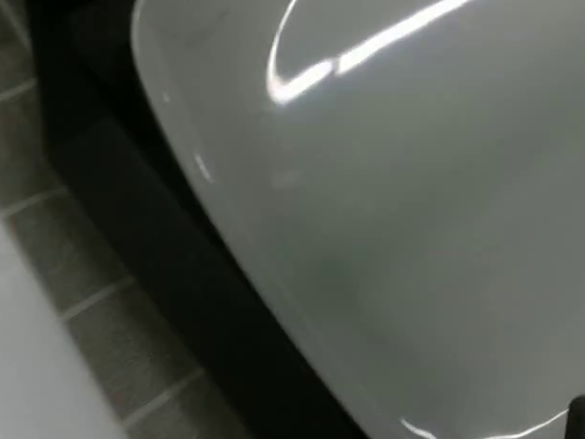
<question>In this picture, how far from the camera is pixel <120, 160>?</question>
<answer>288 millimetres.</answer>
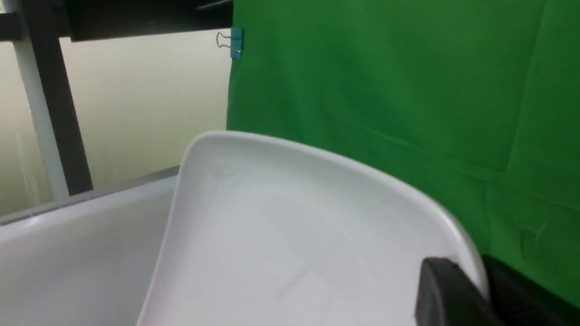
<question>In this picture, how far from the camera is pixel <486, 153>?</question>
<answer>297 millimetres.</answer>
